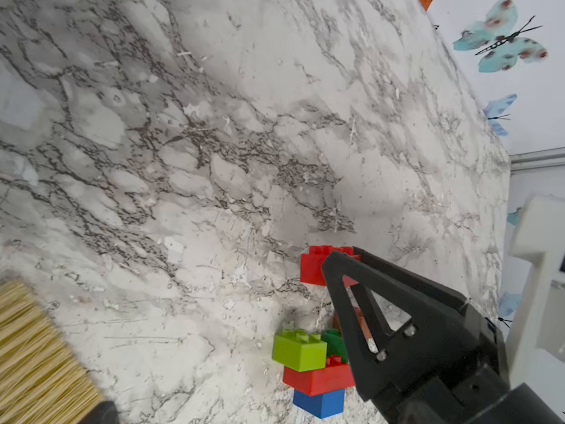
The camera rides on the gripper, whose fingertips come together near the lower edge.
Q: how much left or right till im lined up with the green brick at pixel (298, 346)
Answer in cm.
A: 3.1 centimeters right
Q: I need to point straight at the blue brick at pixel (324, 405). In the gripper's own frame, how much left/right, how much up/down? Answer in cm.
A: 5.4 centimeters right; 15.2 centimeters down
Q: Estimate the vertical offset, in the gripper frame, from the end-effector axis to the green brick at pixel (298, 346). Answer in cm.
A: 10.2 centimeters down
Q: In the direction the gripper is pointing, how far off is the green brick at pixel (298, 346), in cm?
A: 12.6 centimeters
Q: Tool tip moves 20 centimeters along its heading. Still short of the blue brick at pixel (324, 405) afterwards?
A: no
